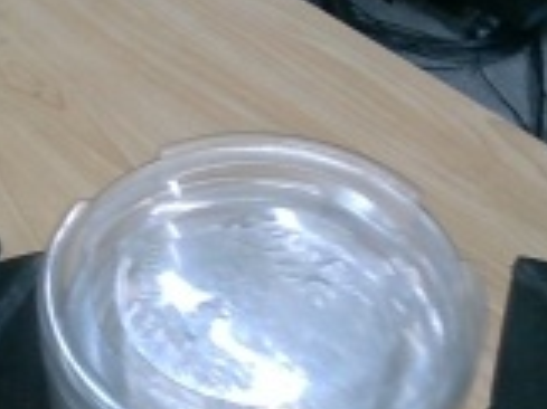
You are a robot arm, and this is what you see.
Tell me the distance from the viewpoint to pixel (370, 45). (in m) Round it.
Roughly 0.49 m
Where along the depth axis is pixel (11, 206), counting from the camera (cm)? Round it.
Roughly 35 cm
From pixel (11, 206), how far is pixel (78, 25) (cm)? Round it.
Roughly 17 cm
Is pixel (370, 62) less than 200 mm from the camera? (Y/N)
N
